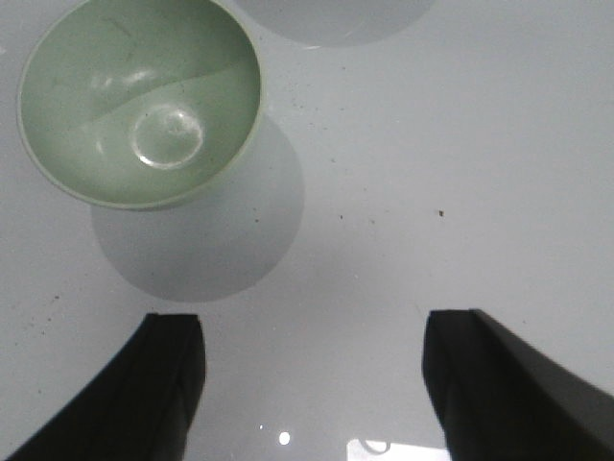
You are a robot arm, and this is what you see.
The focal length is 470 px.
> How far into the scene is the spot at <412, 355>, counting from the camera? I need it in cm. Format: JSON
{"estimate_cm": 27.8}
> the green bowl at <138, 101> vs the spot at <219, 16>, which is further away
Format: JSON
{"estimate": "green bowl at <138, 101>"}
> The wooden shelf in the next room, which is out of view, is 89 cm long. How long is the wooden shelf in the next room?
The wooden shelf in the next room is 89 cm long.
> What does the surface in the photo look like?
It is a smooth, pale grey surface with small dark specks scattered over it.
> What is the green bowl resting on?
The green bowl is resting on a pale, speckled surface.
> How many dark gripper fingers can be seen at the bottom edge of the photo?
Two
